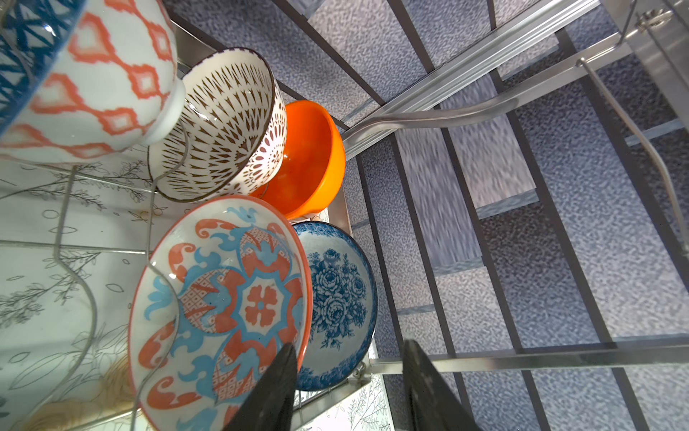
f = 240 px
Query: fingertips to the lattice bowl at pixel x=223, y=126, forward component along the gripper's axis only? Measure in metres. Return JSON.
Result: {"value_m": 0.164}
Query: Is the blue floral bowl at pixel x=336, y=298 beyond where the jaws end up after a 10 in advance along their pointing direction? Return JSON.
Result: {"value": false}
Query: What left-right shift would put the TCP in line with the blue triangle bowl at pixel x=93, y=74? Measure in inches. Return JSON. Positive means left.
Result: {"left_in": 4.0}
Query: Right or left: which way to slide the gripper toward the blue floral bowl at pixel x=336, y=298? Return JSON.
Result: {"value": "left"}
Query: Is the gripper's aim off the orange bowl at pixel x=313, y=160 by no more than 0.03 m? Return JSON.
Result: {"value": false}
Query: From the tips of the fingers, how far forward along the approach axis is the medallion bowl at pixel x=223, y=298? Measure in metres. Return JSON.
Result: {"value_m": 0.062}
